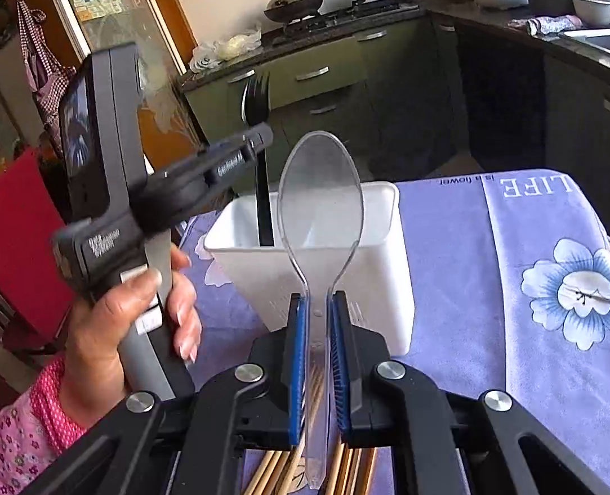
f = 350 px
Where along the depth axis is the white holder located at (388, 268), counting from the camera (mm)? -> 218
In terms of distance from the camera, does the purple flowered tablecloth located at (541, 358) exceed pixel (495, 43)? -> No.
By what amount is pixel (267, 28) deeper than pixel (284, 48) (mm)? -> 385
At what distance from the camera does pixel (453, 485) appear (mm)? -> 47
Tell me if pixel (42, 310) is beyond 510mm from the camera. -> Yes.
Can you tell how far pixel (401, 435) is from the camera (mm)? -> 64
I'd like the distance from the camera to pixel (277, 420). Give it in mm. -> 72
